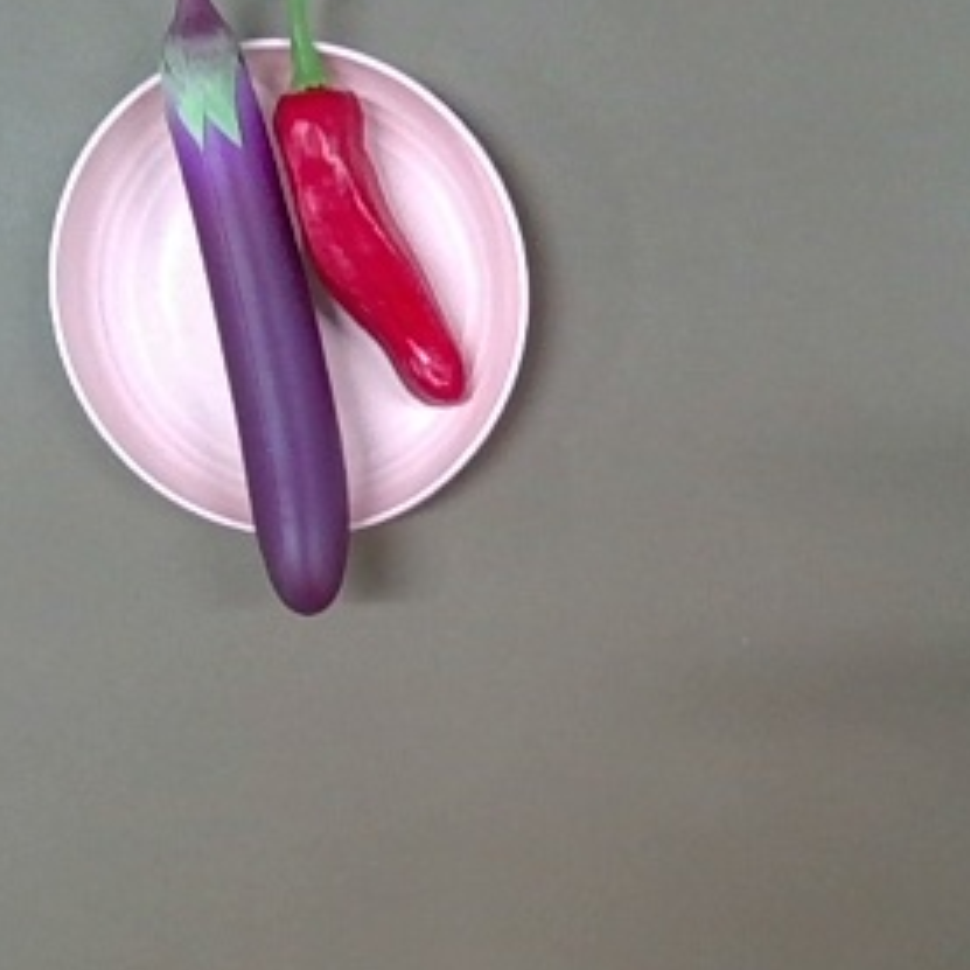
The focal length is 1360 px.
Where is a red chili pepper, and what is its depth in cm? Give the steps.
Location: (355, 243)
Opposite edges: (291, 22), (415, 394)
Apparent size = √((415 − 291)² + (394 − 22)²) = 392 px
Actual size ≈ 14.9 cm
Distance from the camera = focal length × actual size ÷ apparent size = 1360 × 14.9 ÷ 392 = 51.7 cm
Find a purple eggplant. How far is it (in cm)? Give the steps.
Location: (260, 295)
Opposite edges: (211, 291), (304, 272)
Apparent size = √((304 − 211)² + (291 − 272)²) = 95 px
Actual size ≈ 3.7 cm
Distance from the camera = focal length × actual size ÷ apparent size = 1360 × 3.7 ÷ 95 = 53.0 cm
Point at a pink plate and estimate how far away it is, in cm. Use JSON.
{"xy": [131, 302], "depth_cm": 57.2}
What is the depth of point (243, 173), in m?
0.511
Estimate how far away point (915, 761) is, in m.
0.623
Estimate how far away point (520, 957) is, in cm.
65.3
